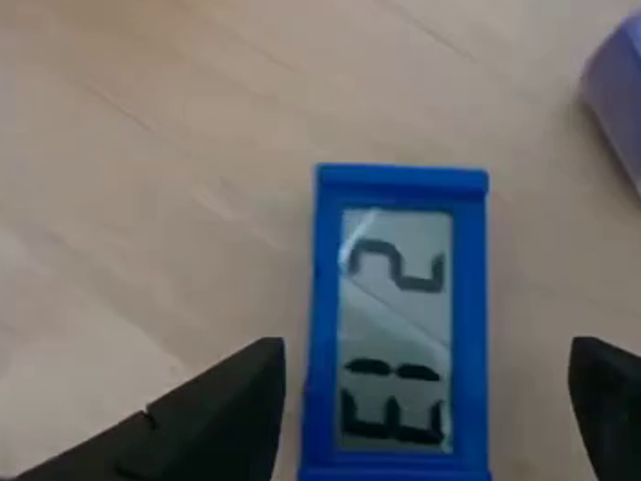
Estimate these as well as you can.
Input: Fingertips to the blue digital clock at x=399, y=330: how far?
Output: About 0.007 meters.
